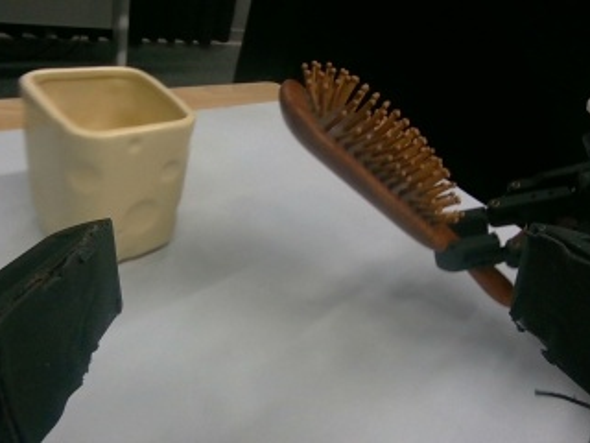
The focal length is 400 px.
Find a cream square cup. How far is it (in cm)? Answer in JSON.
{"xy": [93, 161], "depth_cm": 21.6}
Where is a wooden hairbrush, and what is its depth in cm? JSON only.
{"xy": [354, 133], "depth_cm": 21.2}
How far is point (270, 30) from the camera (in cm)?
143.8
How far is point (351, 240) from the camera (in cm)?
39.1
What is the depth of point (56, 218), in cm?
25.6
